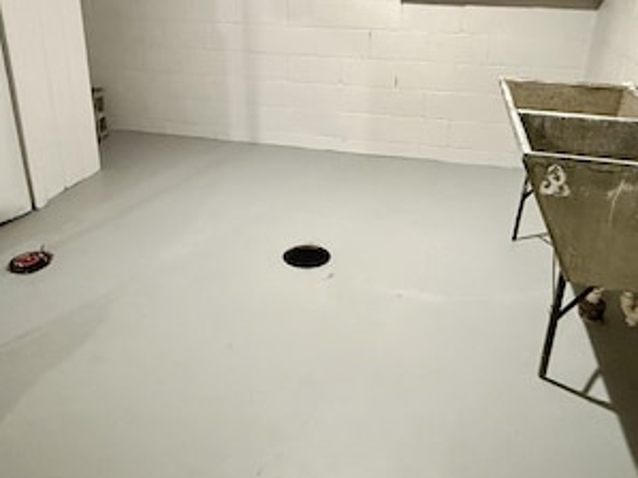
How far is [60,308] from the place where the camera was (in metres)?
2.40

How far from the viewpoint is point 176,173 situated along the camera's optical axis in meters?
3.76

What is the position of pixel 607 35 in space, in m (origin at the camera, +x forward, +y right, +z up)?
(3.06, 1.77, 1.27)

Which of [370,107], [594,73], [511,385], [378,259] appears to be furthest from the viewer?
[370,107]

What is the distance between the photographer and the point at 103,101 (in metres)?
4.47

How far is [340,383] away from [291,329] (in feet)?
1.14

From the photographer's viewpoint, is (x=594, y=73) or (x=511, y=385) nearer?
(x=511, y=385)

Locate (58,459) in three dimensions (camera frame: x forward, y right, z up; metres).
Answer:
(1.76, -0.80, -0.65)

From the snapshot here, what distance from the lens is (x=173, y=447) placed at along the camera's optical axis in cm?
180

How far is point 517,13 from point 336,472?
3055 millimetres

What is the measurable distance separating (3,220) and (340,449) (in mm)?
2385

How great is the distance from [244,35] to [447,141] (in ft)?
5.83

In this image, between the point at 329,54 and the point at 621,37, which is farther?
the point at 329,54

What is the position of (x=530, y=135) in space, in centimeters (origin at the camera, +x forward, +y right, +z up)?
(221, 91, 46)

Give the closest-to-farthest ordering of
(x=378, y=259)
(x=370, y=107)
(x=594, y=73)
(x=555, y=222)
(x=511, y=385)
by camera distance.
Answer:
(x=555, y=222)
(x=511, y=385)
(x=378, y=259)
(x=594, y=73)
(x=370, y=107)

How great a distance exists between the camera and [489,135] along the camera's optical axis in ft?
12.5

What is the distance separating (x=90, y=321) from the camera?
2.33m

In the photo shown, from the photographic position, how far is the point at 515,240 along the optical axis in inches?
118

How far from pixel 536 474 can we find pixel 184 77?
12.1 ft

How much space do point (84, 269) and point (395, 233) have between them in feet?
5.41

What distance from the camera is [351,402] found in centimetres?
197

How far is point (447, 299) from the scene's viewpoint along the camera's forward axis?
8.17 ft

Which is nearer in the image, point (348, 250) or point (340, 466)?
point (340, 466)
